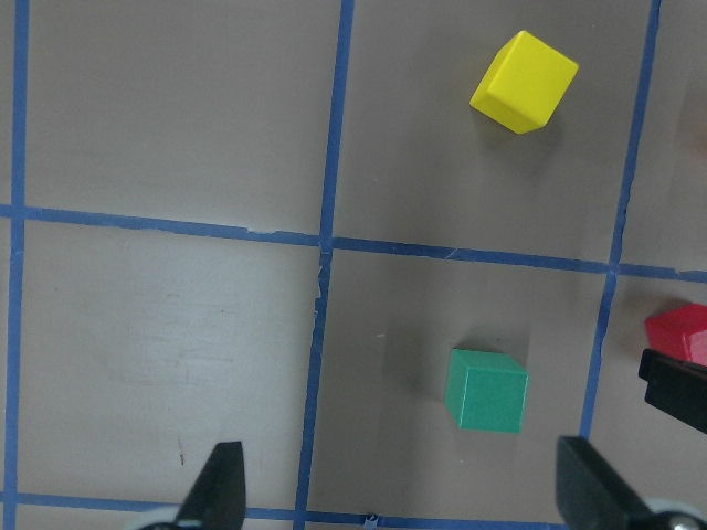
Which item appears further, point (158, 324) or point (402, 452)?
point (402, 452)

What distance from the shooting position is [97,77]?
38.4 cm

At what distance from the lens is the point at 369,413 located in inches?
17.01

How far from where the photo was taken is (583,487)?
127 millimetres

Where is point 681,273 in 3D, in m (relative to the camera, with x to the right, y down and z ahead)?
(0.274, 0.008, 0.433)

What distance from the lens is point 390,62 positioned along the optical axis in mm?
395

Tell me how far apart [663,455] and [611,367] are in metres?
0.099

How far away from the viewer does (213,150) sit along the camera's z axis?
1.299 feet

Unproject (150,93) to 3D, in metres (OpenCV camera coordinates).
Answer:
(-0.157, -0.130, 0.387)

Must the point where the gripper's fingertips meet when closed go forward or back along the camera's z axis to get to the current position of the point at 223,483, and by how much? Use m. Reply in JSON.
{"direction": "back", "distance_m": 0.036}

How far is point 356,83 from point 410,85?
4.2 centimetres

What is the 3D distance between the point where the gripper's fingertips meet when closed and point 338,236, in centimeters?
26.4

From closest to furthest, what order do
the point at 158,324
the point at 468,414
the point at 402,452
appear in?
the point at 468,414 < the point at 158,324 < the point at 402,452

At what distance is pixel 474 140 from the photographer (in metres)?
0.407

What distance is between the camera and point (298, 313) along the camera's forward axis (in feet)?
1.368

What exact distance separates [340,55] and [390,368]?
25.3 centimetres

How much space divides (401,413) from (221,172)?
0.811ft

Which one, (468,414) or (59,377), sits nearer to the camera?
(468,414)

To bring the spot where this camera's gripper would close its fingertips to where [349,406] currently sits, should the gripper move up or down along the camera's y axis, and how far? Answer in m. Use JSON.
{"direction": "down", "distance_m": 0.062}

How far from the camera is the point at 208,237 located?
40.5cm

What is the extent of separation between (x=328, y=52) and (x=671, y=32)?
0.897 feet

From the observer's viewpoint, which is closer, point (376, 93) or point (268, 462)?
point (376, 93)

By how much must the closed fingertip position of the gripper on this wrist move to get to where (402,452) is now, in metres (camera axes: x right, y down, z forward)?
(0.026, 0.103, 0.278)

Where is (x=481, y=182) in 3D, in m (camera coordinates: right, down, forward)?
(0.099, -0.066, 0.412)

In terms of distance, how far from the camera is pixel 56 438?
41.9 cm

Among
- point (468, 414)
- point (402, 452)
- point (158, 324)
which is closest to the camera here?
point (468, 414)

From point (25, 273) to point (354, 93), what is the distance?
293 millimetres
